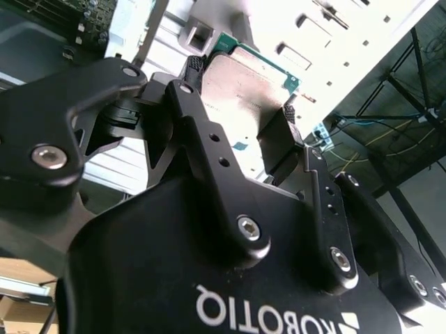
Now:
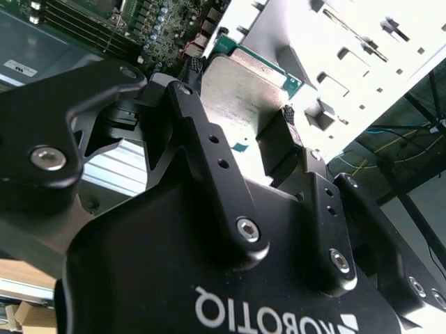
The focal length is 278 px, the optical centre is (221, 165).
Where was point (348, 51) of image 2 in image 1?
[306, 17]
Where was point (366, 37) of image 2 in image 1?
[326, 3]
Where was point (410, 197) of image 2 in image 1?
[401, 190]
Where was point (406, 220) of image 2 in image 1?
[398, 215]
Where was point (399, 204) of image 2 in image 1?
[390, 199]
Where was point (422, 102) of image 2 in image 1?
[413, 93]
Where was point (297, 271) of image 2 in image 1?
on the gripper
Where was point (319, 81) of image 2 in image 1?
[278, 53]
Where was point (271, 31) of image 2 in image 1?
out of view
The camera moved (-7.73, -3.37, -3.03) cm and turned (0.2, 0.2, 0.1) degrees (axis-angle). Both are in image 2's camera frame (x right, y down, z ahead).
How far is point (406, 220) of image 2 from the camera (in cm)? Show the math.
Match in image 1: (398, 215)
Lens distortion: small
Corrected for the turn = (398, 215) rotated by (-0.2, -0.2, -0.1) degrees = (397, 216)
Disparity in x = 397 - 406 = -9 px, too small to triangulate
Estimated depth: about 160.5 cm
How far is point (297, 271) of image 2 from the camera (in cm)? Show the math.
Match in image 1: it moves with the camera, so can't triangulate
Estimated depth: about 7.8 cm
